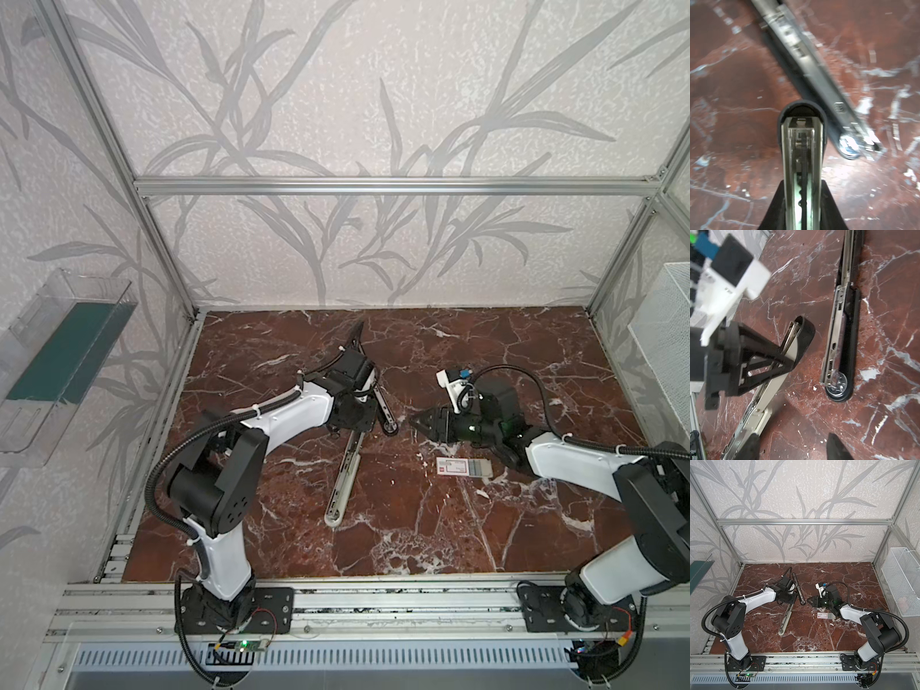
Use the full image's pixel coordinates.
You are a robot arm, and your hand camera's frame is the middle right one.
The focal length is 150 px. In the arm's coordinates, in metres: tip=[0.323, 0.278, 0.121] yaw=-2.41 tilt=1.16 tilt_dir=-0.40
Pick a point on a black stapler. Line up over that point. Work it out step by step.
Black stapler: at (844, 334)
Going straight down, the gripper lands at: (860, 442)
Error right in the picture ≈ 0.010 m, ignoring height (the point only appears left of the landing spot because of the viewpoint)
Error up in the picture ≈ 0.122 m
Picture right, in the arm's axes = (cos(yaw), sin(yaw)) = (cos(-2.41), sin(-2.41)) = (-0.744, -0.668)
Picture up, in the arm's axes = (-sin(yaw), cos(yaw)) = (0.668, -0.744)
Move = error right × picture right + error up × picture up = 0.010 × (-0.744, -0.668) + 0.122 × (0.668, -0.744) = (0.074, -0.097) m
Target = tip + move = (0.323, 0.278) + (0.074, -0.097) = (0.397, 0.181) m
Length of the move = √(0.074² + (-0.097)²) = 0.122 m
Already lined up (within 0.02 m)? 0.122 ≥ 0.02, so no
